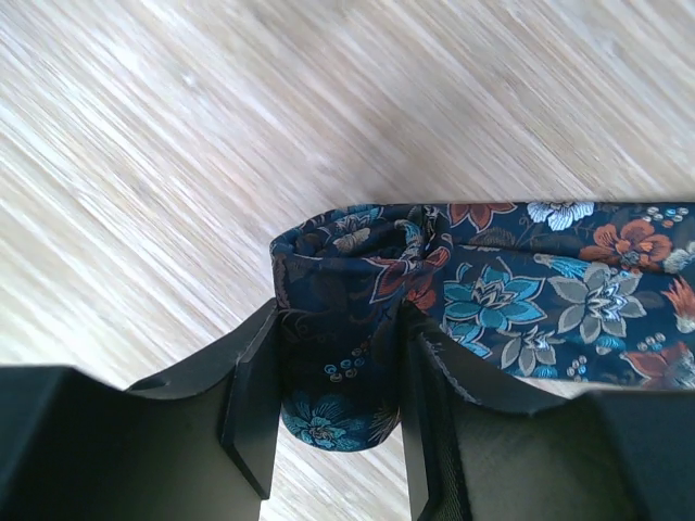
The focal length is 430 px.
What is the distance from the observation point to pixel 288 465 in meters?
0.204

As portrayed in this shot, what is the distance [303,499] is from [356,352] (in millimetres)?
131

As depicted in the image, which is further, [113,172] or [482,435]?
[113,172]

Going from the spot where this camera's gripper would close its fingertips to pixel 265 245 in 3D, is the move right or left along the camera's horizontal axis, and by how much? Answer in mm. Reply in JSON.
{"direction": "left", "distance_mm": 34}

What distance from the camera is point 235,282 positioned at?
191 millimetres

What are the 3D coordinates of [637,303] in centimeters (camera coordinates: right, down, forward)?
(11.5, 1.7, 16.8)

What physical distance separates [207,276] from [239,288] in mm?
15

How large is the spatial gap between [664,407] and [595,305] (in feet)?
0.507

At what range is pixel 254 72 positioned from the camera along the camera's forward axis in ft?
0.570

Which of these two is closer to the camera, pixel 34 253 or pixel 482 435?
pixel 482 435

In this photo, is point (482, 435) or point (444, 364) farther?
point (444, 364)

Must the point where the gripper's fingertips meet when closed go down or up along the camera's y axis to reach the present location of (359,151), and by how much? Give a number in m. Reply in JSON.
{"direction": "up", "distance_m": 0.063}

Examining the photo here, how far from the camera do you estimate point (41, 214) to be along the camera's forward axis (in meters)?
0.196

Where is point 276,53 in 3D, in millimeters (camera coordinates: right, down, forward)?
(-30, -84, 172)

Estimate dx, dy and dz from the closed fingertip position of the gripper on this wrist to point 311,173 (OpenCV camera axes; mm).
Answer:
(-13, -54, 29)

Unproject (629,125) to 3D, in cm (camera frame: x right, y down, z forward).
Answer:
(10.8, -5.2, 16.2)

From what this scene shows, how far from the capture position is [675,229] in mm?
164

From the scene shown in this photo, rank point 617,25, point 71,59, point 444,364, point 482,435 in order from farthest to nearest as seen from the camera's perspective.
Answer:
point 71,59
point 617,25
point 444,364
point 482,435

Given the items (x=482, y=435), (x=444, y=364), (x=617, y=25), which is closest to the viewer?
(x=482, y=435)

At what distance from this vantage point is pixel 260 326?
11.3 centimetres

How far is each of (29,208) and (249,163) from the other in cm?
10.9

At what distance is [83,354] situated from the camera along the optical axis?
207mm

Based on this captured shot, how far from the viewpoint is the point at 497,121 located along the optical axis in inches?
6.56

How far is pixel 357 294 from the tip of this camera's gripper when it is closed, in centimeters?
3.9

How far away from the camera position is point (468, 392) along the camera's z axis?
74 millimetres

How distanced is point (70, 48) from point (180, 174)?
71 mm

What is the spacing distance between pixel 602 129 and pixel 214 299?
0.577ft
